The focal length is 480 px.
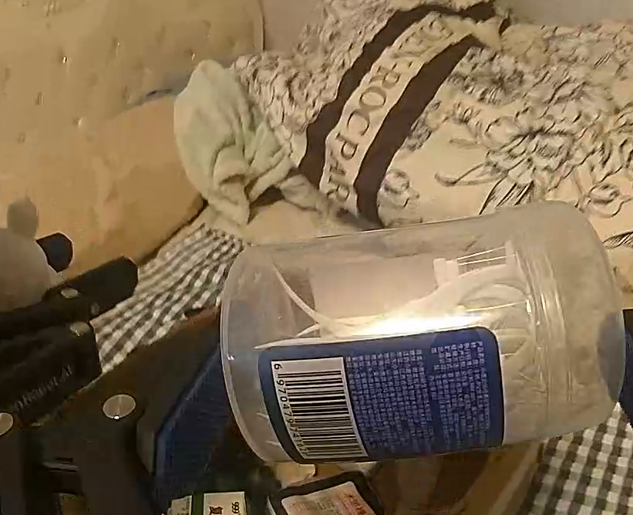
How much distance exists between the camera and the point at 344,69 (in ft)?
2.00

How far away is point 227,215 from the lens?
2.547 ft

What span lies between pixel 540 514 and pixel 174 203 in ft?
2.14

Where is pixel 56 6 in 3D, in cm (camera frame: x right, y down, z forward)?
(-80.5, -65.5, 109.7)

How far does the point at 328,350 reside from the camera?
0.334ft

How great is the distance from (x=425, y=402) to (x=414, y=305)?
2.2cm

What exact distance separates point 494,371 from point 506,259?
2.6cm

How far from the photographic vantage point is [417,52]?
0.57 m

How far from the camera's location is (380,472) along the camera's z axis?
1.161 feet

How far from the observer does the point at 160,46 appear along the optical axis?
1370 mm

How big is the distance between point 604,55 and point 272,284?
0.65 meters

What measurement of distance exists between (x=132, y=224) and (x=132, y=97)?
847 millimetres

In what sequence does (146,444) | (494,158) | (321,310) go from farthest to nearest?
(494,158)
(321,310)
(146,444)

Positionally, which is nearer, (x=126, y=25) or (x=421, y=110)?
(x=421, y=110)

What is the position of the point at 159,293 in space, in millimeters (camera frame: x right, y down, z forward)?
(-213, 52, 621)

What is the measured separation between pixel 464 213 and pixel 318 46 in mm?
502

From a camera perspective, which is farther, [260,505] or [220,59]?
[220,59]

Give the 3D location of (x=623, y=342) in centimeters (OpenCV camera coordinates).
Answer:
(6.7, 2.2, 9.0)

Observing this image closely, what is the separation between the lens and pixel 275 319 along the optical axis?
0.11 m

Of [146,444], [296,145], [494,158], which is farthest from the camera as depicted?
[296,145]

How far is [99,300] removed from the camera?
182 millimetres

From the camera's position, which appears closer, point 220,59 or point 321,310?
point 321,310

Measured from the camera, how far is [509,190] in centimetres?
48.4
